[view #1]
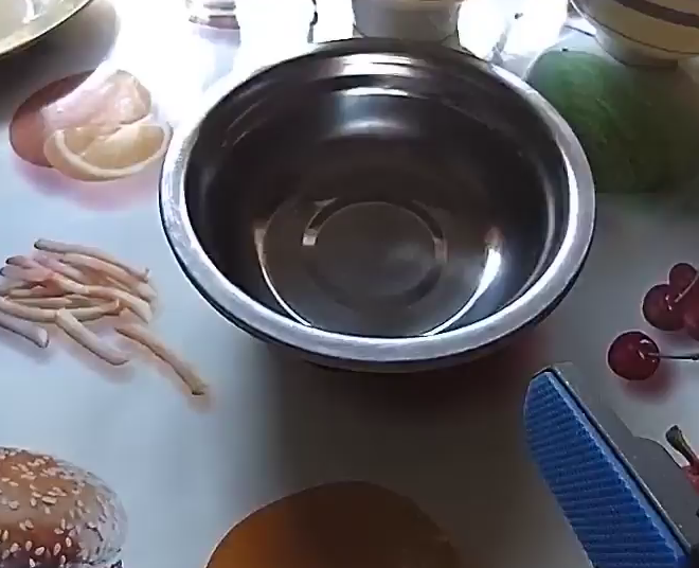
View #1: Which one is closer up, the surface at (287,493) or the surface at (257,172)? surface at (287,493)
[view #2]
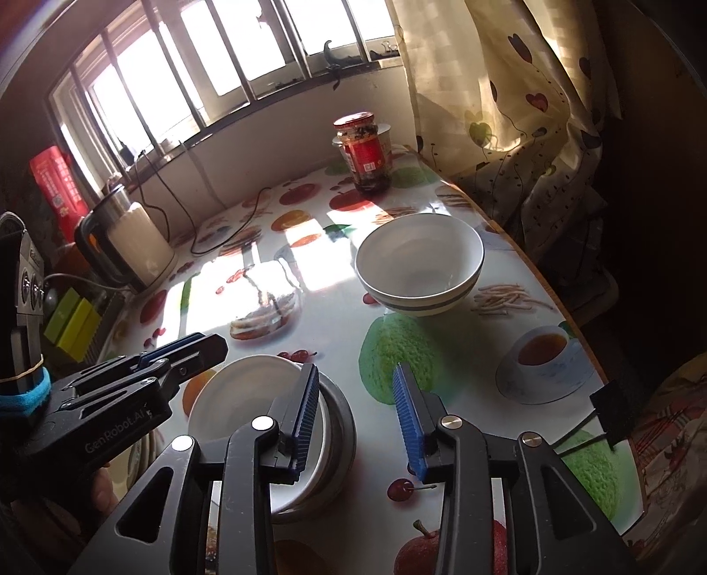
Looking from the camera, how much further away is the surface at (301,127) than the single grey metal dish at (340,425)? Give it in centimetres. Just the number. 37.5
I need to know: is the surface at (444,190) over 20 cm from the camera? yep
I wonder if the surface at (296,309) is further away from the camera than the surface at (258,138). nope
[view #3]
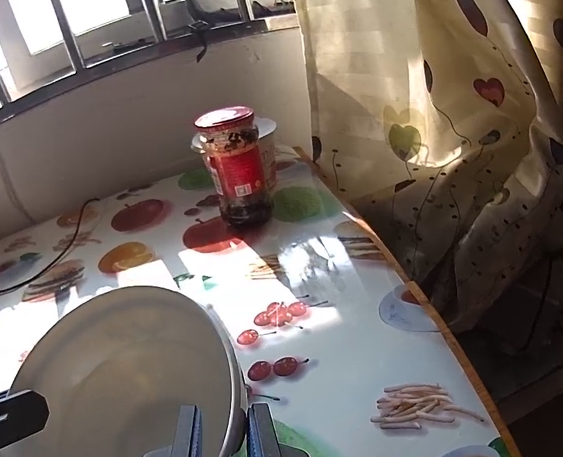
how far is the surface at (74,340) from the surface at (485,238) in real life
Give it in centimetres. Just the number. 50.8
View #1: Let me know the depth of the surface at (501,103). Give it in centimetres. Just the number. 21.2
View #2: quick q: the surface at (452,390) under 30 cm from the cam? yep
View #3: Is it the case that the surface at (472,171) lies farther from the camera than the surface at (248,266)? yep
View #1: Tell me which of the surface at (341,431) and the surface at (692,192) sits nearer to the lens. surface at (341,431)
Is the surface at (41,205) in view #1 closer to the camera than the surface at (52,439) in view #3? nope
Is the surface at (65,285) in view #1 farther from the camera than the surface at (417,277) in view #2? nope
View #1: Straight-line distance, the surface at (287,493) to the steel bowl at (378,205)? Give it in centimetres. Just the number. 10.4
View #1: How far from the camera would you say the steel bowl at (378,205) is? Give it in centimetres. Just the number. 22.7
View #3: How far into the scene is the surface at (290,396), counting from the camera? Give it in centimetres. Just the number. 27.1
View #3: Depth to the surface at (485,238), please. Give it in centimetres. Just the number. 49.5
